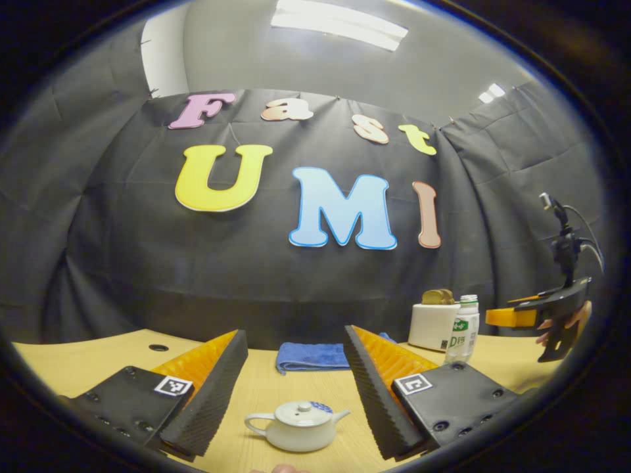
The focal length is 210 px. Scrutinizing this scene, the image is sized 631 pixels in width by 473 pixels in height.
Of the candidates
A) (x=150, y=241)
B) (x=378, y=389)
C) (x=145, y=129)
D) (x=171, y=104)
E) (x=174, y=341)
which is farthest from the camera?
(x=171, y=104)

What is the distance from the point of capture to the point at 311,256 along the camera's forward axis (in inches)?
25.60

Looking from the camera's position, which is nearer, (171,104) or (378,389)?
(378,389)

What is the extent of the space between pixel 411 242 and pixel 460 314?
1.432ft

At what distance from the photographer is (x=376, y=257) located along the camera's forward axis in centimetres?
69.2

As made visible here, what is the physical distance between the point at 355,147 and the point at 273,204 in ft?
1.629

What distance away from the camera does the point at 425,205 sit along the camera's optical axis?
2.681 feet

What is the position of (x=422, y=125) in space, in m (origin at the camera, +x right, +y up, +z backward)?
(0.745, 0.837, -1.085)

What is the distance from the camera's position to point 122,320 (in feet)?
1.502

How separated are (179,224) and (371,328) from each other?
757 millimetres

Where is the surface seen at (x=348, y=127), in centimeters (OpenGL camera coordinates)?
(18.0, 61.3, -90.9)

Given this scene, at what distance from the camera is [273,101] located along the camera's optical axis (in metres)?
0.914

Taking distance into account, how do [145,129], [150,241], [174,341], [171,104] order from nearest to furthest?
1. [174,341]
2. [150,241]
3. [145,129]
4. [171,104]

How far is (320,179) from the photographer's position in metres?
0.750

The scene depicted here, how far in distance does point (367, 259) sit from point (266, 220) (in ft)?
1.195

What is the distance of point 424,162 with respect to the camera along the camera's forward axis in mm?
925

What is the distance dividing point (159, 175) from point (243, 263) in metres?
0.539

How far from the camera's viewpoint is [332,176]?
76.9 cm

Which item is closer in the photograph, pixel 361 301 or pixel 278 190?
pixel 361 301

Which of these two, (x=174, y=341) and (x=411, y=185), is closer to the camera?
(x=174, y=341)

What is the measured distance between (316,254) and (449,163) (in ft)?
3.218

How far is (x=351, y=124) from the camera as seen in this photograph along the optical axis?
92.6 cm

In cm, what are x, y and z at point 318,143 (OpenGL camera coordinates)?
(2.2, 45.6, -82.6)
